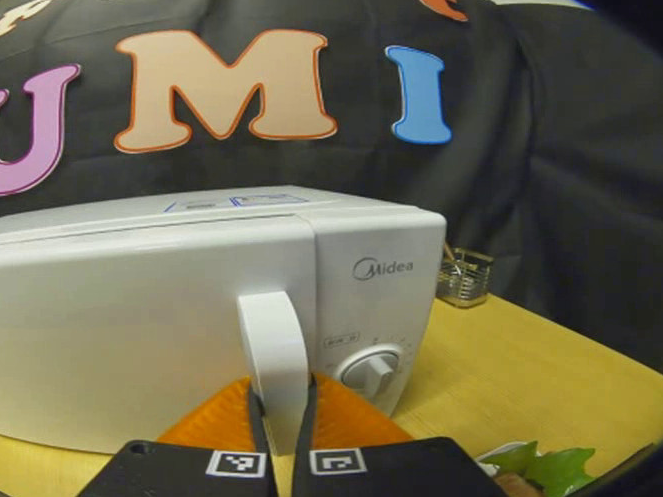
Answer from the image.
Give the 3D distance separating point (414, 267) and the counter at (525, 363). They're about 11.7 in apart.
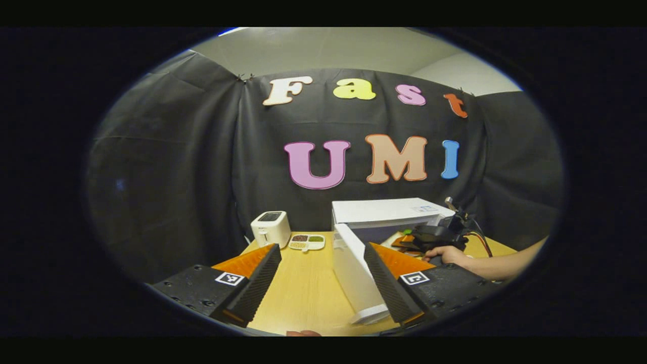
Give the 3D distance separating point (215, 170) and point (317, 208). They're about 21.8 in apart.
